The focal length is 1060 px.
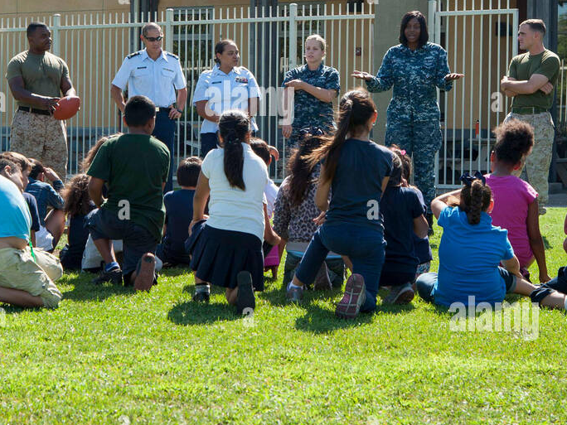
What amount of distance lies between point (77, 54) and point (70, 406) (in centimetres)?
1441

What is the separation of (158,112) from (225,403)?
654cm

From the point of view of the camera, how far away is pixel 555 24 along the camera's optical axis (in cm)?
1546

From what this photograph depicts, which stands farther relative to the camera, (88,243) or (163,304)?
(88,243)

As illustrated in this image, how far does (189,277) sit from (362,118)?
1960 mm

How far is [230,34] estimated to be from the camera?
17.1 meters

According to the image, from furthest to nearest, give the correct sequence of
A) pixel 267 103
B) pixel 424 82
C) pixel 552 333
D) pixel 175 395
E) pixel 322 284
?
pixel 267 103, pixel 424 82, pixel 322 284, pixel 552 333, pixel 175 395

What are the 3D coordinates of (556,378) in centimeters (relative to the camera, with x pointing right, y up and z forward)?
(121, -73, 482)

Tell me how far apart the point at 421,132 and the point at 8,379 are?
5146 millimetres

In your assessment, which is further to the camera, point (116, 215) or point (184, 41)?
point (184, 41)

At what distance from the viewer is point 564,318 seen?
6.17 metres

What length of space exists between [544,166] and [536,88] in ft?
2.77

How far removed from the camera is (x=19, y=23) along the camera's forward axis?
19.8m

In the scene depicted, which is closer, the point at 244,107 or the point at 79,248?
the point at 79,248

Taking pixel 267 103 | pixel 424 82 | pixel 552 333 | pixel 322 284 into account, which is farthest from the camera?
pixel 267 103

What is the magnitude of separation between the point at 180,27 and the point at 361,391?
1387cm

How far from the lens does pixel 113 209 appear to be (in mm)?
7403

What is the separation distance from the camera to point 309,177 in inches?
281

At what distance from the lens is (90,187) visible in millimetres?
7348

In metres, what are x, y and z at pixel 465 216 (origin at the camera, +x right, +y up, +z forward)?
(1.10, -0.02, 6.44)

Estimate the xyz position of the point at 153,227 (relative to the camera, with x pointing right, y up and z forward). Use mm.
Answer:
(-916, -105, 7467)

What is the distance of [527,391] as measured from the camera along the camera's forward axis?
461 cm

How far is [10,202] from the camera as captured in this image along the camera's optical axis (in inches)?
257
